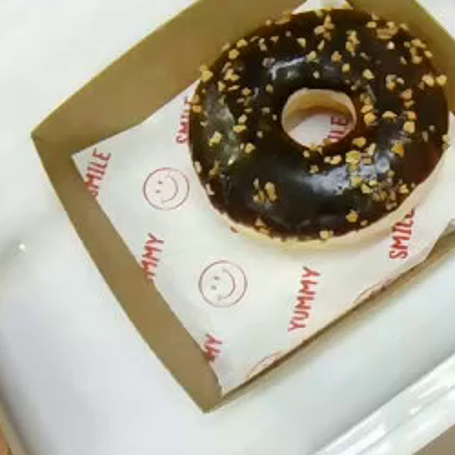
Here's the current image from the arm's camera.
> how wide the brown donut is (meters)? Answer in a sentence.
My estimate is 0.089 m.
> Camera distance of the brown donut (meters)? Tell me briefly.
0.210 m.
